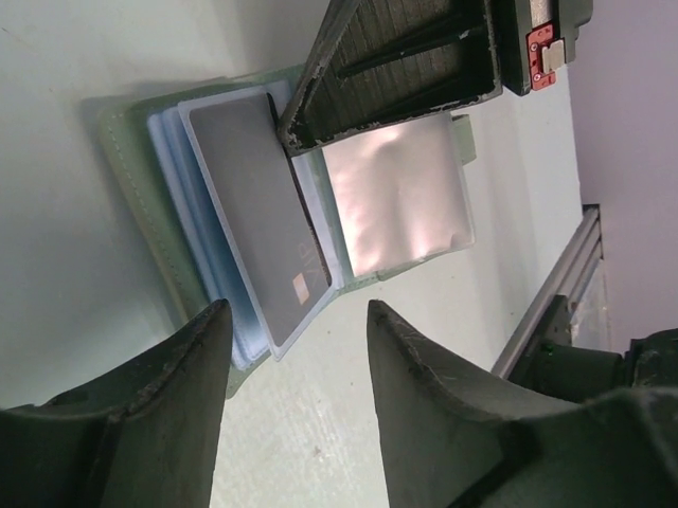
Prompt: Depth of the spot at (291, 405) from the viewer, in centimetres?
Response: 19.6

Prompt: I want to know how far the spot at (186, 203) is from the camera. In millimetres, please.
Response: 143

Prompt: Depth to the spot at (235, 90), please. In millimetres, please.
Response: 167

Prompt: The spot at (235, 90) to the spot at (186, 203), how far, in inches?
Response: 2.1

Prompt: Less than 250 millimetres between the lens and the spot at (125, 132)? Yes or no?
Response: Yes.

